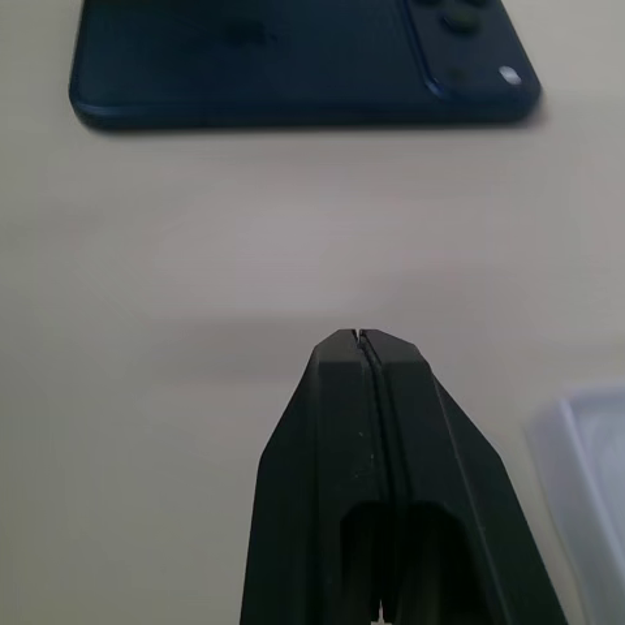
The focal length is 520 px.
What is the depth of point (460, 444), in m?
0.065
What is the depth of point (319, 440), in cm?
6.5
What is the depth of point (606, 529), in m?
0.109
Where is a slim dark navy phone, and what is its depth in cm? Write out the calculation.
Location: (432, 44)
Opposite edges: (73, 64), (530, 64)
Size in the image = 530 − 73 = 457 px
Actual size ≈ 15.8 cm
Distance = focal length × actual size ÷ size in the image = 520 × 15.8 ÷ 457 = 18.0 cm
